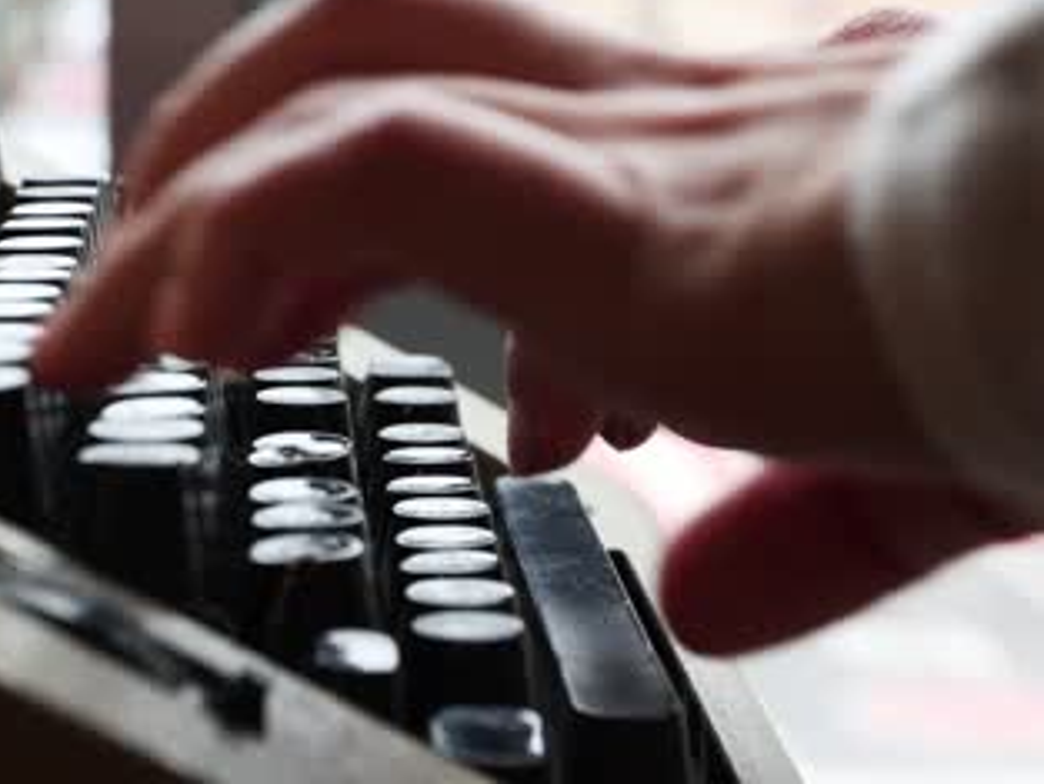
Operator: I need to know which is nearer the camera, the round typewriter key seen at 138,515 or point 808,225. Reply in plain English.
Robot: Should be point 808,225.
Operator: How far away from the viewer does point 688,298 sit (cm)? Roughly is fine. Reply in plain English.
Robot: Somewhere near 33 cm.
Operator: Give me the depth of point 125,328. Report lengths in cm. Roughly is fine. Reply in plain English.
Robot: About 37 cm from the camera.
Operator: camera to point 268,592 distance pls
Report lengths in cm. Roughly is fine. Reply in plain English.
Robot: About 39 cm.
